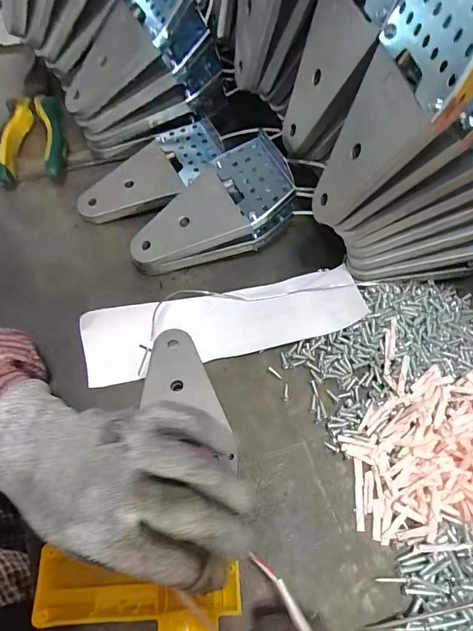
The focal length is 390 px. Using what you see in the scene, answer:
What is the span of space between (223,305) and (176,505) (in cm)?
19.0

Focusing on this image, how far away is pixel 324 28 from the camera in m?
0.27

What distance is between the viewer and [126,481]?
0.590 feet

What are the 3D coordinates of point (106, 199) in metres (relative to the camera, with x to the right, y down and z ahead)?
(-0.113, -0.098, 0.368)

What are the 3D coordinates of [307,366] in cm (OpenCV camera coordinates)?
(5.7, 4.3, 30.3)

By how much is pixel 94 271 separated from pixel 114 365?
0.09 metres

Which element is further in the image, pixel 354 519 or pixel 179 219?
pixel 179 219

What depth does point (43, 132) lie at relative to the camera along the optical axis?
1.420 feet

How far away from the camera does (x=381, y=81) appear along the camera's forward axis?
0.23 meters

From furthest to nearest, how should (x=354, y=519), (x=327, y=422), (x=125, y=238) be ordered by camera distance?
(x=125, y=238) → (x=327, y=422) → (x=354, y=519)

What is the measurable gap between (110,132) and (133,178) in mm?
51

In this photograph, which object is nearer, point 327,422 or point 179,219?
point 327,422

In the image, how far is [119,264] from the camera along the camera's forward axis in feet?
1.14

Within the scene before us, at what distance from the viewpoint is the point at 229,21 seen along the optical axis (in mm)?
344

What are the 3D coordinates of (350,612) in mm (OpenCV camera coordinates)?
(73, 191, 221)

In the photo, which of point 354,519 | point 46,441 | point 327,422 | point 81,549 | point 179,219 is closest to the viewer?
point 81,549

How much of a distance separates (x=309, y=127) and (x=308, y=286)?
11.6 cm

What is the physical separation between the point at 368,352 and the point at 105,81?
318 mm

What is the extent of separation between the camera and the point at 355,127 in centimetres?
24.6

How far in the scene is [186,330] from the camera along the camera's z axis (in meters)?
0.31

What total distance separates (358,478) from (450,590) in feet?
0.28

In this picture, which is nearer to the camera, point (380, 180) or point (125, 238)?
point (380, 180)

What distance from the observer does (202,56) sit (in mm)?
369
